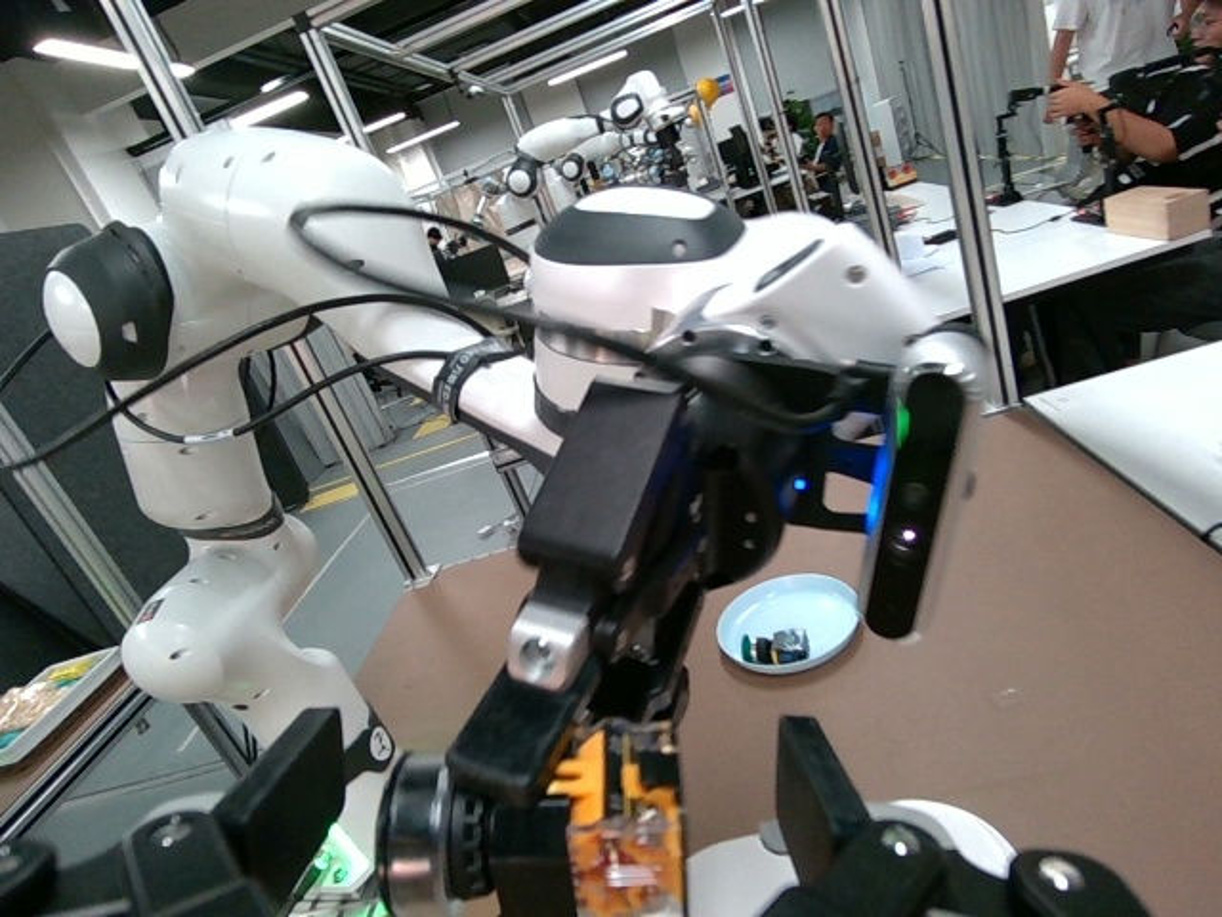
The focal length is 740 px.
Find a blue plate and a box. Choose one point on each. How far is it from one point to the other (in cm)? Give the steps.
Blue plate: pixel (816, 602), depth ~ 96.3 cm
Box: pixel (1148, 211), depth ~ 190.0 cm
Difference across the image ~ 139.8 cm
Depth difference = 190.0 - 96.3 = 93.7 cm
Straight-line distance = sqrt(difference across the image**2 + depth difference**2) = sqrt(139.8**2 + 93.7**2) = 168.3 cm
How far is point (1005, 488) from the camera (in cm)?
106.7
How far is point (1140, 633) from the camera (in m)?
0.752
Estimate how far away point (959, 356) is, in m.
0.231
